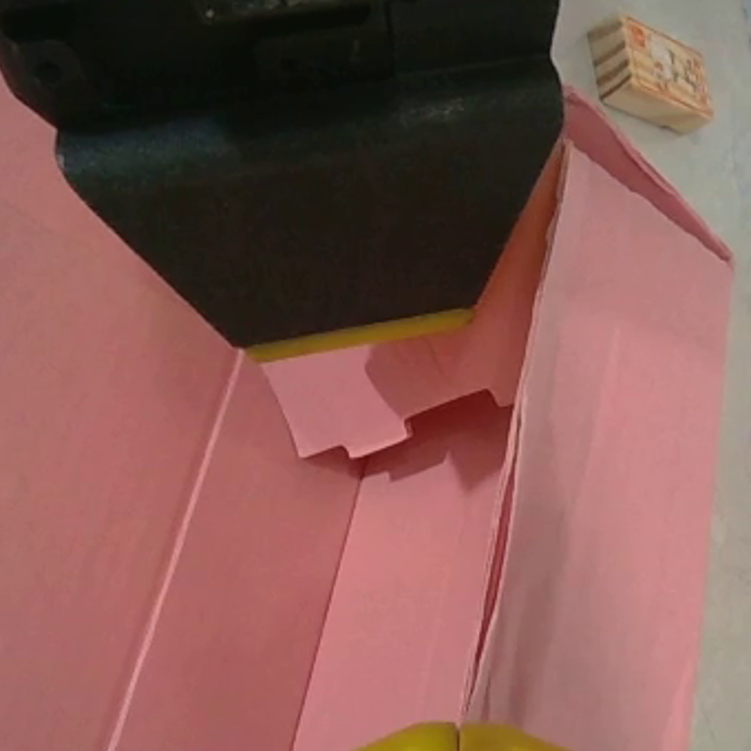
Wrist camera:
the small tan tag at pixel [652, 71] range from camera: 319 millimetres
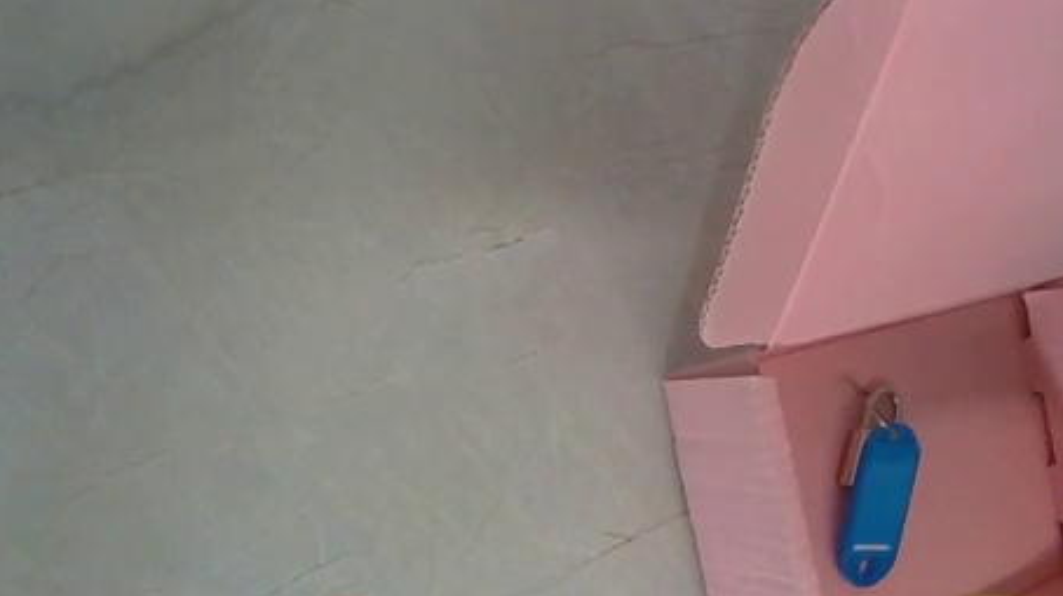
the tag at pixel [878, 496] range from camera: 261 millimetres
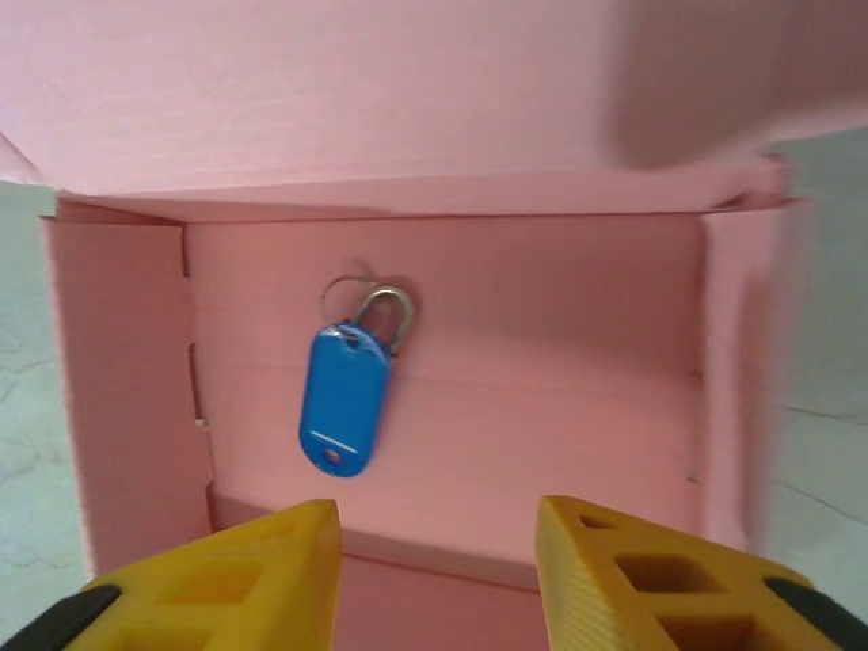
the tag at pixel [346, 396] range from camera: 142 millimetres
